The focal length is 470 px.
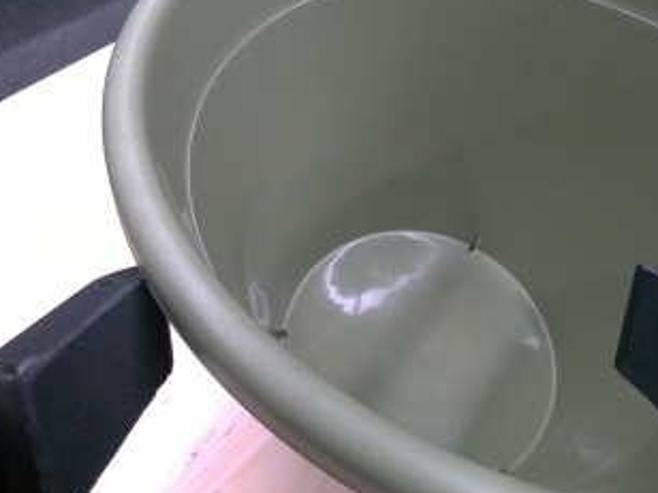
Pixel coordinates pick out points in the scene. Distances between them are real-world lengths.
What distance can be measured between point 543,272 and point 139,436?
0.717 feet

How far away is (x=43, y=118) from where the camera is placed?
376mm

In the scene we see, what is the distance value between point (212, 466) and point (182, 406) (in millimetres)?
36

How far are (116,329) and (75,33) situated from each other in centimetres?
176.2

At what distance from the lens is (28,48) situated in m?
1.454

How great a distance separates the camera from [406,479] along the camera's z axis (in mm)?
56

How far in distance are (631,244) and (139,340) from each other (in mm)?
179

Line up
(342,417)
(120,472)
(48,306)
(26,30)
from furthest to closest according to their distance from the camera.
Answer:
(26,30) > (48,306) > (120,472) > (342,417)

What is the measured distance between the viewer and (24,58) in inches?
56.09

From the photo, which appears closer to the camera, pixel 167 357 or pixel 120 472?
pixel 167 357

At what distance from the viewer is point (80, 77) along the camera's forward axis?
0.403 m

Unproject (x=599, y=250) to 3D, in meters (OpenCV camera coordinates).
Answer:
(0.110, 0.002, 0.182)

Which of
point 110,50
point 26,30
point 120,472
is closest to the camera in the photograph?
point 120,472

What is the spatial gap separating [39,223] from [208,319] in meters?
0.309

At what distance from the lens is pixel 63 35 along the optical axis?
149.4 cm

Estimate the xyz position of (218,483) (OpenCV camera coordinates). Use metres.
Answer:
(-0.055, 0.120, 0.237)

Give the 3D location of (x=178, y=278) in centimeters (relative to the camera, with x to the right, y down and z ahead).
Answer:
(-2.3, 0.5, 7.3)

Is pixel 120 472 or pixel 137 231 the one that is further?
pixel 120 472

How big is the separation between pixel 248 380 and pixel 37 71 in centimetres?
166.0

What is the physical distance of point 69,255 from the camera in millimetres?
308

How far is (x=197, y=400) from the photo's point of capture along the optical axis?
25.9 centimetres

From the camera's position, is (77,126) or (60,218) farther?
(77,126)

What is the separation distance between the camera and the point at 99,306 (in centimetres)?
6.7
